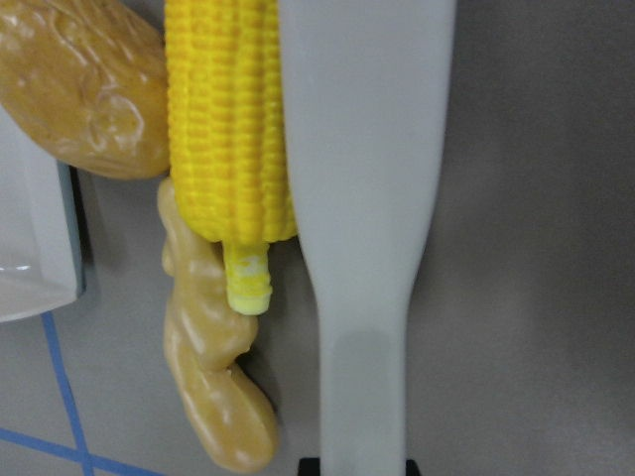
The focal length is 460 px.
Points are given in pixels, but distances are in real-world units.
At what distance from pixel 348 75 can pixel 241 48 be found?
5.2 cm

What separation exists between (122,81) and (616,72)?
0.506 ft

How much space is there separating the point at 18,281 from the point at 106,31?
180 mm

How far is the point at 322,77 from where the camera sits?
10.1cm

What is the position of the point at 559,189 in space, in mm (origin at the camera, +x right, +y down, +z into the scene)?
(77, -15, 147)

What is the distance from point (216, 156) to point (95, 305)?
152 millimetres

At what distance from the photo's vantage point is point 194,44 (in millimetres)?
141

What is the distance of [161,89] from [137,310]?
12.7 cm

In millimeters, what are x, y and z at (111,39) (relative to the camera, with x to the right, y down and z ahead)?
(-69, -66, 154)

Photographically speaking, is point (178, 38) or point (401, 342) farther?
point (178, 38)

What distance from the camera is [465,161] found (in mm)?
156

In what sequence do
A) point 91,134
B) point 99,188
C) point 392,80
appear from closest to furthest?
point 392,80 < point 91,134 < point 99,188

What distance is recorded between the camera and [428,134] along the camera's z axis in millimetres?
104

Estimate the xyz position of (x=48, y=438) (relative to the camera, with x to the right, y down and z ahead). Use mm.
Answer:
(-183, 137, 310)

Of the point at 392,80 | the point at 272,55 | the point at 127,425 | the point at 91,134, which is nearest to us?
the point at 392,80

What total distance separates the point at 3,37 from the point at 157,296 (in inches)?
5.03

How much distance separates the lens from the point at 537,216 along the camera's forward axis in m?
0.15

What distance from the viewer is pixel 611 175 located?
0.14 metres

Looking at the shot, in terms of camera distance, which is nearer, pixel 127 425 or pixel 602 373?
pixel 602 373

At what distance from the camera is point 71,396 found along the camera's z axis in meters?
0.28

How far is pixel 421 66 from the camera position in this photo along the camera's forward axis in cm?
10.0

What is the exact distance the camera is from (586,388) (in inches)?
6.32

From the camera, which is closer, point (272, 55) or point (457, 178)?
point (272, 55)
